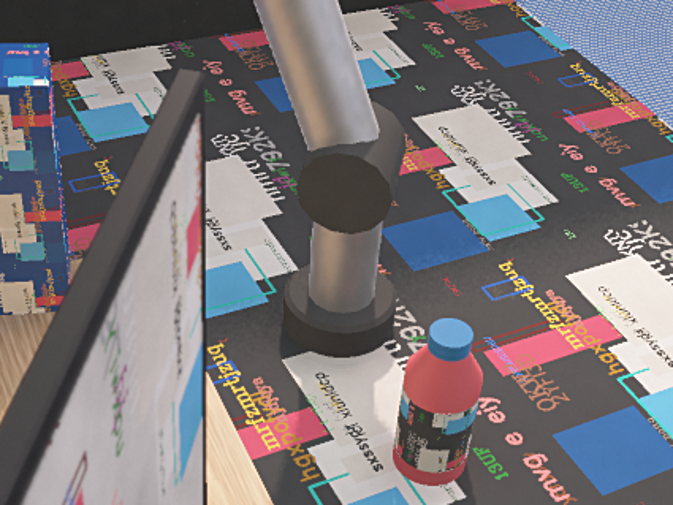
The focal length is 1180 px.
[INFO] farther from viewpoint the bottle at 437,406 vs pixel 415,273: pixel 415,273
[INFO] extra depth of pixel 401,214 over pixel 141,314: 81 centimetres
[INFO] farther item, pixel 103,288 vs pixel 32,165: pixel 32,165
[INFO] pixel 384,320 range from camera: 94 centimetres
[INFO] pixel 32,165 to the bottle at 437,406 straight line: 35 centimetres
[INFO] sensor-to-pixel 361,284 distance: 93 centimetres
